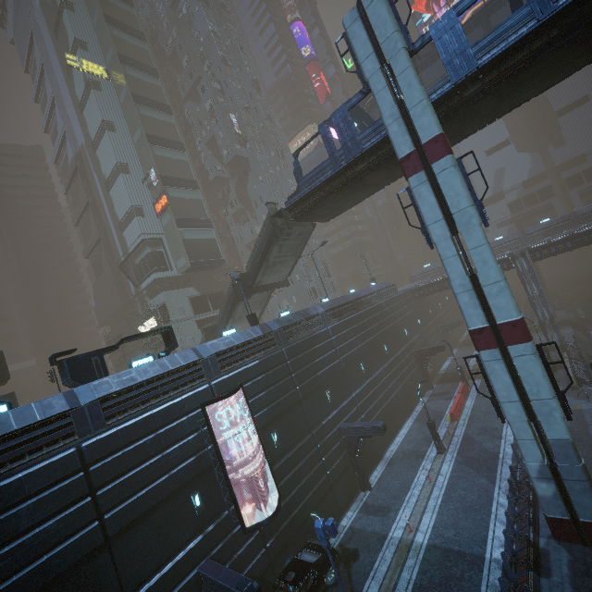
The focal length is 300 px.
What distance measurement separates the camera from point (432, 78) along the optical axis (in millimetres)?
70062

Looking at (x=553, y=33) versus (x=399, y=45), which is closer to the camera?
(x=553, y=33)

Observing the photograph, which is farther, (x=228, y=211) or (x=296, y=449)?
(x=228, y=211)

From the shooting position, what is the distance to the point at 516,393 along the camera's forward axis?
13398 millimetres

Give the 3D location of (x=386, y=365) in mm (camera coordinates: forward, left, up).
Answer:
(30266, -9222, -7141)

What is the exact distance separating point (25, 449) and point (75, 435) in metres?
1.47

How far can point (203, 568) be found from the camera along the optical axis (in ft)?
41.7

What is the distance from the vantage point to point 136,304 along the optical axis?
45062 millimetres

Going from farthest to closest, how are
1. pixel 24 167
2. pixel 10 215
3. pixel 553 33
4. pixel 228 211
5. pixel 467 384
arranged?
pixel 24 167, pixel 10 215, pixel 228 211, pixel 467 384, pixel 553 33

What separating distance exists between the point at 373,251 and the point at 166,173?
50.2 meters

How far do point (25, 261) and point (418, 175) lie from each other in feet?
305

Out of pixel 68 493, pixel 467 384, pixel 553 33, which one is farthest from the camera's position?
pixel 467 384

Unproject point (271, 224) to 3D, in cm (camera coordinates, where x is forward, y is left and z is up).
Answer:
(2166, 179, 524)

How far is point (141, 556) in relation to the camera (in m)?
11.8

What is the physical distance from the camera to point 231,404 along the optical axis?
16438 millimetres

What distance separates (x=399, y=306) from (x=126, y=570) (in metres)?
33.8

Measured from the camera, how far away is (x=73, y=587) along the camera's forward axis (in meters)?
10.2

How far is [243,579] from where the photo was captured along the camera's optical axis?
34.2ft

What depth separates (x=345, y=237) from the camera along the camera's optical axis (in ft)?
237

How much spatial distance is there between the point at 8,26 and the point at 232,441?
275 ft

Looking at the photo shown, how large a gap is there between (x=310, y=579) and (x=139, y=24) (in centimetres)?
6628

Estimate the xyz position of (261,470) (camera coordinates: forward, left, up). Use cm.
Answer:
(1672, 196, -985)

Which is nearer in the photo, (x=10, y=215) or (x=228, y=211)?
(x=228, y=211)
